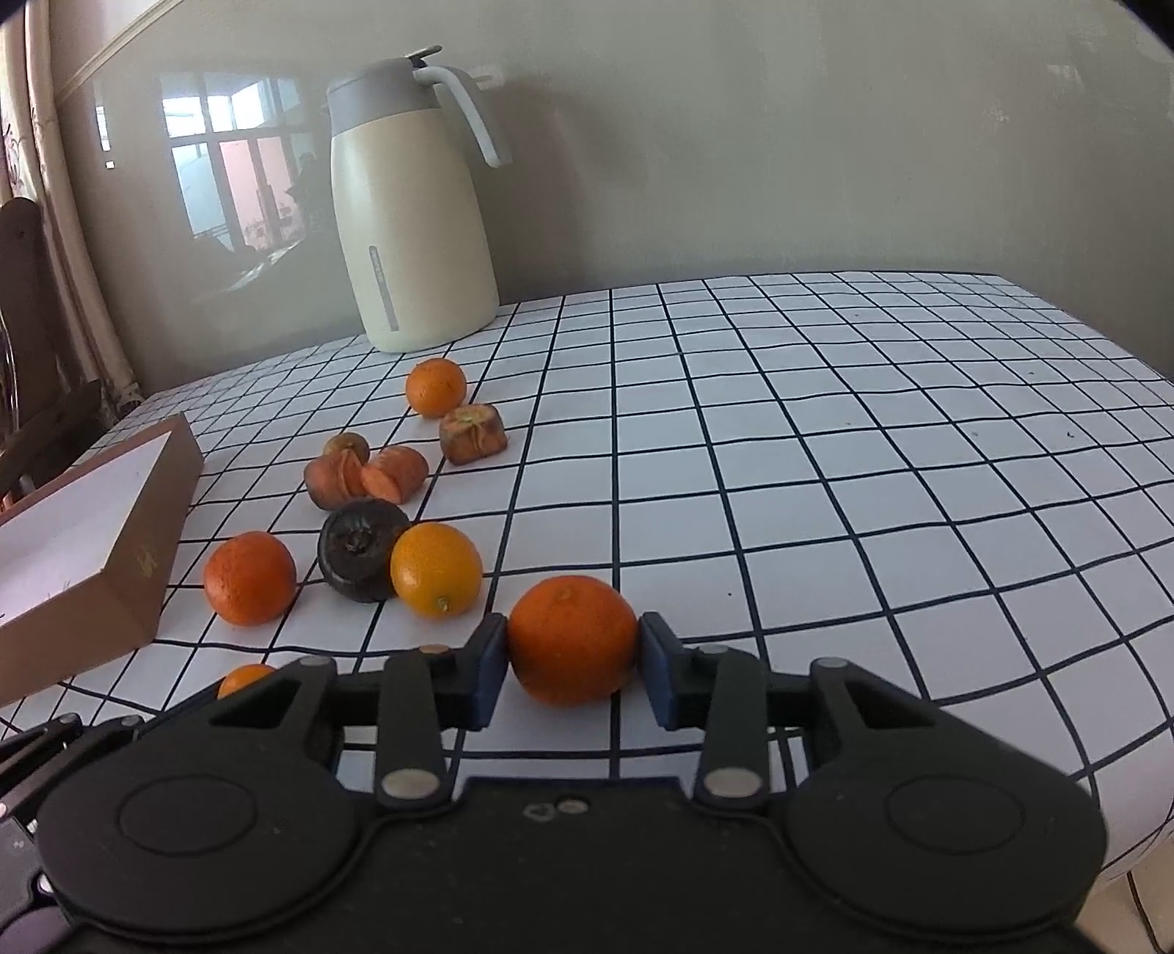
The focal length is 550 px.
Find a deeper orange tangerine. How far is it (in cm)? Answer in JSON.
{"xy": [571, 638], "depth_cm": 12.3}
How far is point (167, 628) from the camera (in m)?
0.210
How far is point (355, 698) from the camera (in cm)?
8.6
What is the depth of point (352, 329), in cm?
59.0
